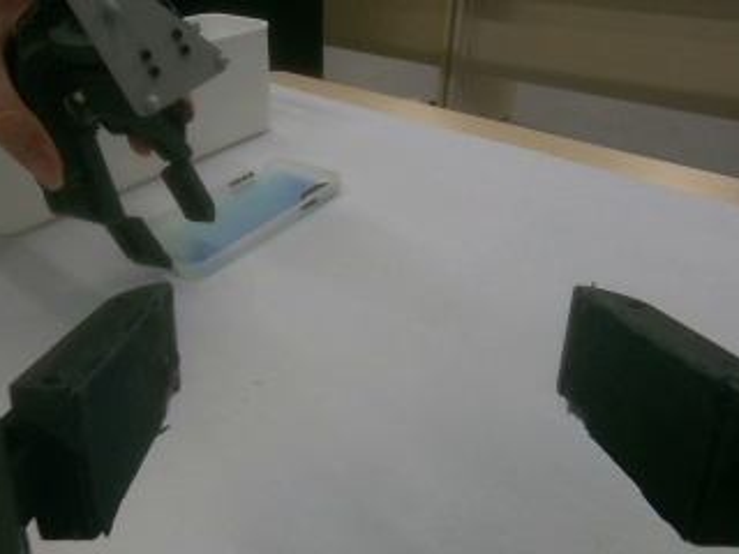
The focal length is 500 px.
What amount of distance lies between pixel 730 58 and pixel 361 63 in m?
1.15

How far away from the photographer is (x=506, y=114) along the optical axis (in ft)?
7.30

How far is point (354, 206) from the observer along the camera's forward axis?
0.37 metres

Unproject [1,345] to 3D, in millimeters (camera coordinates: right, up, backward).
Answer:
(-201, -37, -255)

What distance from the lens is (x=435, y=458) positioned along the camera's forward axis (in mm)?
211

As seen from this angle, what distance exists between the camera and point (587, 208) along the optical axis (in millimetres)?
368

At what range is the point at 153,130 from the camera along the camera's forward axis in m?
0.27

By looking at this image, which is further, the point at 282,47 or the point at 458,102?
the point at 458,102

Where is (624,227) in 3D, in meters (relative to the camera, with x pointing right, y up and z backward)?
(0.169, 0.033, -0.350)

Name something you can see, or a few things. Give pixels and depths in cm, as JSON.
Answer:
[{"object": "case", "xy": [266, 197], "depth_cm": 37.8}]

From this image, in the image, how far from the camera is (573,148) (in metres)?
0.50

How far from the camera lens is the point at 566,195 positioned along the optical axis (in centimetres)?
38.3

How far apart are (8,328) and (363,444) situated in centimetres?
21.3

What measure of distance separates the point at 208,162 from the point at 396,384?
28.5 cm

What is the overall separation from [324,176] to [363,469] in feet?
0.83

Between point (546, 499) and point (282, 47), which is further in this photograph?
point (282, 47)

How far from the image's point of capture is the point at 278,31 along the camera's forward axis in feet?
4.38

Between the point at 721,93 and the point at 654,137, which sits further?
the point at 654,137
